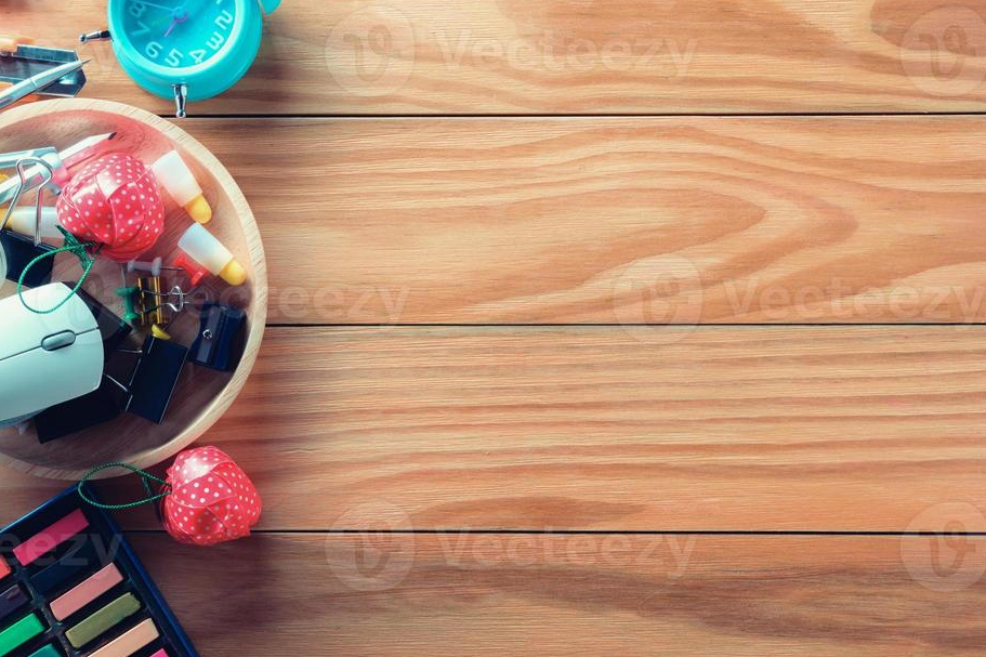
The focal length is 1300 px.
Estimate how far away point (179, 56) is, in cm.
61.8
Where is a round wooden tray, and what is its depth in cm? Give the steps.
Pixel: (103, 284)
Endpoints: (63, 101), (142, 463)
Apparent size = √((142 − 63)² + (463 − 101)²) = 371 px
Actual size ≈ 17.5 cm
Distance = focal length × actual size / apparent size = 1300 × 17.5 / 371 = 61.3 cm
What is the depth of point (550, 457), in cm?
64.0
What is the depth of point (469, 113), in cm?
64.6
